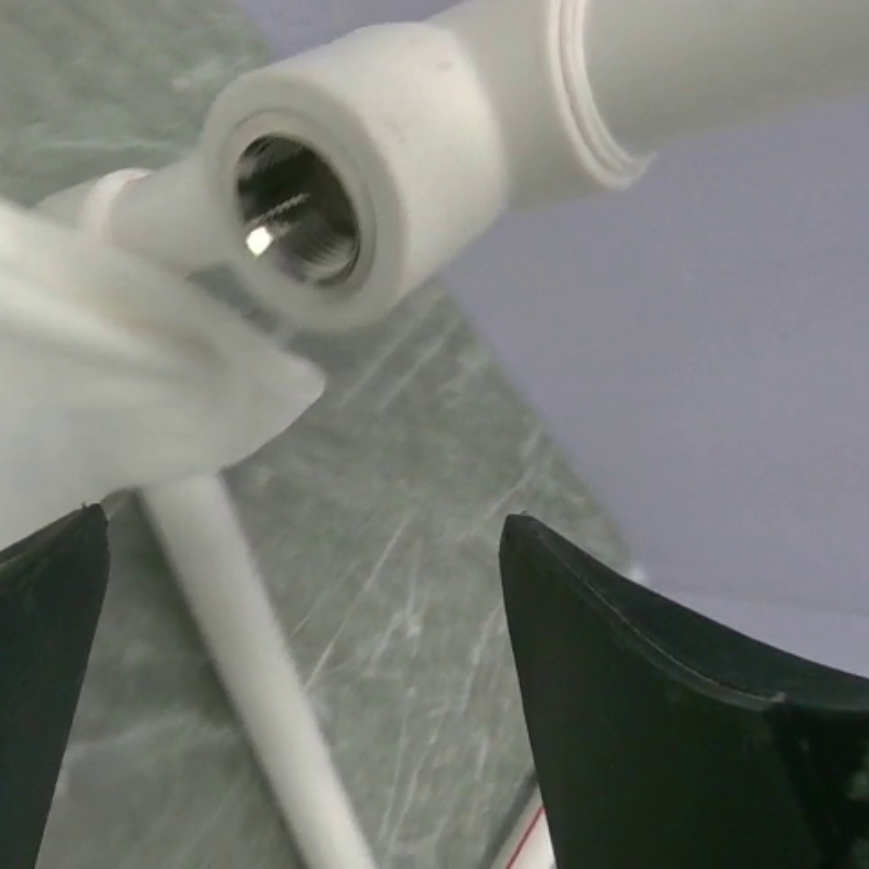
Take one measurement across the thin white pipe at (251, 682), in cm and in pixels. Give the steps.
Actual span ~ 2.6 cm
Opposite edges: (226, 693), (296, 663)
Span in pixels = sqrt((296 - 226)**2 + (693 - 663)**2) = 76 px
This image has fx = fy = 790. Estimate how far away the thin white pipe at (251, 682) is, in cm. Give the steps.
Depth = focal length * actual span / span in pixels = 790 * 2.6 / 76 = 27.0 cm
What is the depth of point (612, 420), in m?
0.426
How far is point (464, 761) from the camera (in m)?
0.401
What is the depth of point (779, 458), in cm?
39.3
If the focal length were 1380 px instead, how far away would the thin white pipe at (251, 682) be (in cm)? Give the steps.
Depth = focal length * actual span / span in pixels = 1380 * 2.6 / 76 = 47.2 cm
